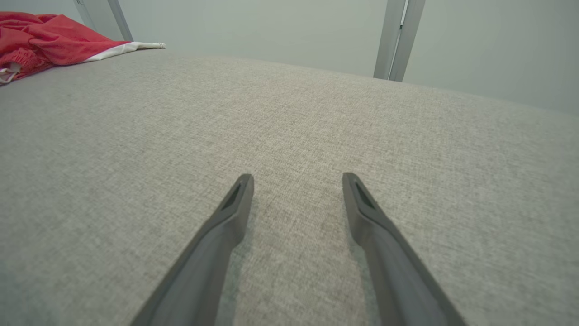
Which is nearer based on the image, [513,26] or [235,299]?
[235,299]

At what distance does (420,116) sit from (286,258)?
149mm

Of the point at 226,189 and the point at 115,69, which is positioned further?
the point at 115,69

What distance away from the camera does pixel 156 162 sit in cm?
13.6

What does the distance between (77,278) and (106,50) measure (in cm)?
41.5

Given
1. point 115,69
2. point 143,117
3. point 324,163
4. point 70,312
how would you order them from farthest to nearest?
point 115,69 > point 143,117 > point 324,163 > point 70,312

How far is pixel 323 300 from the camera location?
0.247 feet

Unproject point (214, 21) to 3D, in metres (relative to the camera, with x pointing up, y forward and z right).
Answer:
(0.396, 0.618, -0.208)

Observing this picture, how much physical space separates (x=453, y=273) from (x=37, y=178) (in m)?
0.227

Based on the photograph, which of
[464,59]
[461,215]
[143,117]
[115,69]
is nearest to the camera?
[461,215]

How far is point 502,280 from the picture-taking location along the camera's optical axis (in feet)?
0.267

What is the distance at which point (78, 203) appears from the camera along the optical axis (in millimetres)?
114

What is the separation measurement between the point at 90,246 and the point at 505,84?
620 mm

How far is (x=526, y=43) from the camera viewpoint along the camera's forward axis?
35.5 centimetres

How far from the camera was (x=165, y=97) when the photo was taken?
0.679 feet

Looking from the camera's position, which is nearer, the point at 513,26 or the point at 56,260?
the point at 56,260

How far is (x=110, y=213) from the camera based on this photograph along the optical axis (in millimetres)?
108

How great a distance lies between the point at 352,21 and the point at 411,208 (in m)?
0.491

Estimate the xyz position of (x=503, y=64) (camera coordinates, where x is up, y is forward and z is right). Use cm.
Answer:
(18.0, 38.9, 39.7)

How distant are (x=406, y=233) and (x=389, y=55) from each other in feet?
1.628

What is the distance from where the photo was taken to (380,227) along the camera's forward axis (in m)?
0.077

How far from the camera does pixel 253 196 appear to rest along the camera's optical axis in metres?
0.116

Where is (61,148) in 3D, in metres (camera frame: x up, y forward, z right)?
(0.009, 0.152, -0.161)
